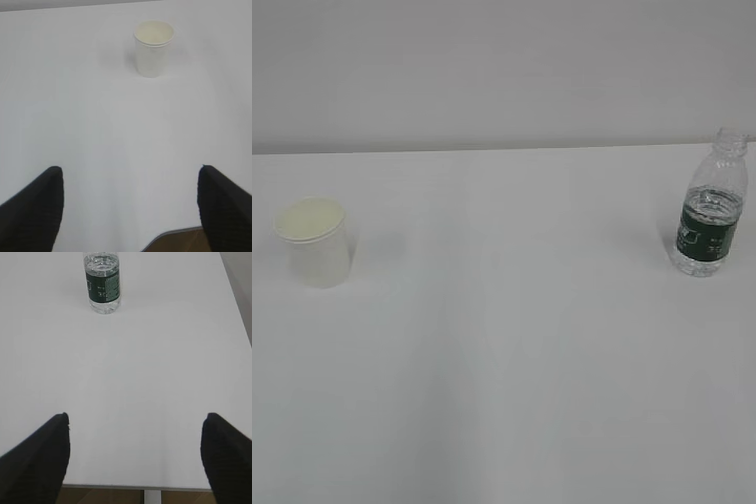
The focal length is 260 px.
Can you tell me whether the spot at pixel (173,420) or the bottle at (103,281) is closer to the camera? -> the spot at pixel (173,420)
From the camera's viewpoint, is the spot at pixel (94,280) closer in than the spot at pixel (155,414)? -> no
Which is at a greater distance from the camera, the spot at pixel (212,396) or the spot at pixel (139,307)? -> the spot at pixel (139,307)
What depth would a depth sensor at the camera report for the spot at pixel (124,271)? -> 22.6 inches
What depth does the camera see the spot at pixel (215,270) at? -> 22.9 inches
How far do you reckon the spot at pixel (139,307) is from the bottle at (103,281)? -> 3.9 inches
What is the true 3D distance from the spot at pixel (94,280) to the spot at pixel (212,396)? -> 10.6 inches
